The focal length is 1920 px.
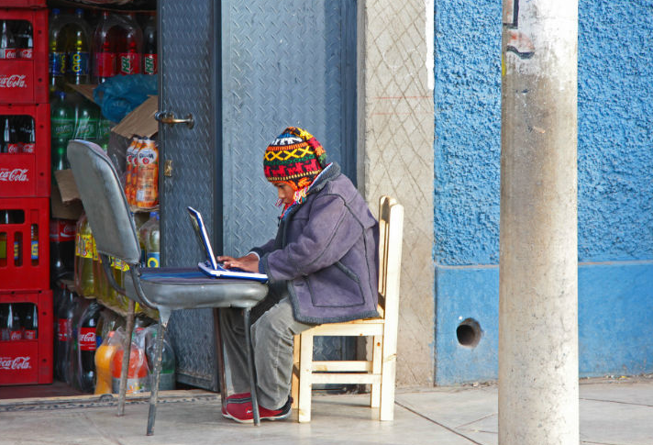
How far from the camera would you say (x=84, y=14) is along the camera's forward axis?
13.4 m

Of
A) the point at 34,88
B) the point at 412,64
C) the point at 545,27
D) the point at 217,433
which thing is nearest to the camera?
the point at 545,27

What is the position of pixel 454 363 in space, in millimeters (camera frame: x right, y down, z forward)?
(664, 733, 9950)

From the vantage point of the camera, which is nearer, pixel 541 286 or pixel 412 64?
pixel 541 286

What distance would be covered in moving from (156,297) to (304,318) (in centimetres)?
68

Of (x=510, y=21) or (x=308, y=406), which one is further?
(x=308, y=406)

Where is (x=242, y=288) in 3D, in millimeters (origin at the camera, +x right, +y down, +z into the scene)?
(-352, 277, 8049)

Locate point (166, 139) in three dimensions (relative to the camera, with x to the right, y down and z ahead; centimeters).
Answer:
(-86, -44, 1034)

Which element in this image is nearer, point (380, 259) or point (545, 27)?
point (545, 27)

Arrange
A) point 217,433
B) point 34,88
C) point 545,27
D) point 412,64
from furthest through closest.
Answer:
point 34,88 → point 412,64 → point 217,433 → point 545,27

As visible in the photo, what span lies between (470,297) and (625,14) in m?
1.76

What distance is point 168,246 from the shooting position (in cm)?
1052

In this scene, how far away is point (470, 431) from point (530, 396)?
57.2 inches

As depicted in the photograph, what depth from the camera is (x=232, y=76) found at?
31.2 ft

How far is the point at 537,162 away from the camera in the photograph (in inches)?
267

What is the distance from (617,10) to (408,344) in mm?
2135

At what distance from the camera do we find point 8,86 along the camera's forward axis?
12552 millimetres

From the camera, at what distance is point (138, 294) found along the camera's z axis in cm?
797

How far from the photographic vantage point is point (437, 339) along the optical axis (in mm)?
9888

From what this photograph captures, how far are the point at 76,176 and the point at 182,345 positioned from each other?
98.9 inches

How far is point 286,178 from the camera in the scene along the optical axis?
8.42 meters

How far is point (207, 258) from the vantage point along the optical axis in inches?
328

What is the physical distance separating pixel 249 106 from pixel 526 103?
2977mm
